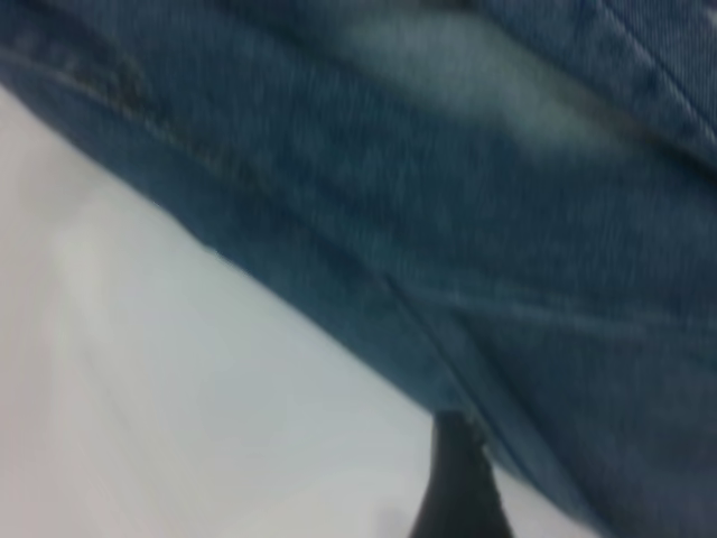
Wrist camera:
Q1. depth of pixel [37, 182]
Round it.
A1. 0.28 m

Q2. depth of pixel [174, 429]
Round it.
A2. 0.26 m

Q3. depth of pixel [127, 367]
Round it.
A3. 0.27 m

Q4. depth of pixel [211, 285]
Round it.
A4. 0.26 m

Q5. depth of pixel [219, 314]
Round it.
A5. 0.26 m

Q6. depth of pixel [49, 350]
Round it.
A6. 0.27 m

